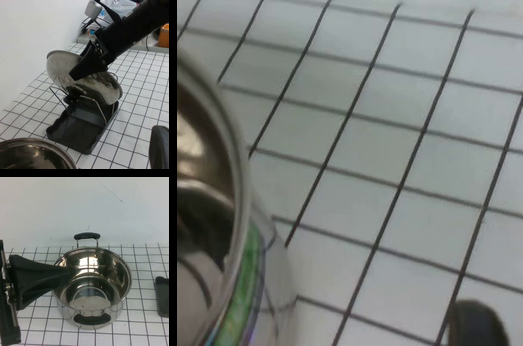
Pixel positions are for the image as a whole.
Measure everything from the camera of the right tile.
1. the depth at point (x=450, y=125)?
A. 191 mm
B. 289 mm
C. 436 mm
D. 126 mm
C
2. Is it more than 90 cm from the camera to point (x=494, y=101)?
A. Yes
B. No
B
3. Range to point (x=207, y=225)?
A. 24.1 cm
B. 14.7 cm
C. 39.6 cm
C
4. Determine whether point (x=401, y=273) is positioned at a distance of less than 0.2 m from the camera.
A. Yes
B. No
B
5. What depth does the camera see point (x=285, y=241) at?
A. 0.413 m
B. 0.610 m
A
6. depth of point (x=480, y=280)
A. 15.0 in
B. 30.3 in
A
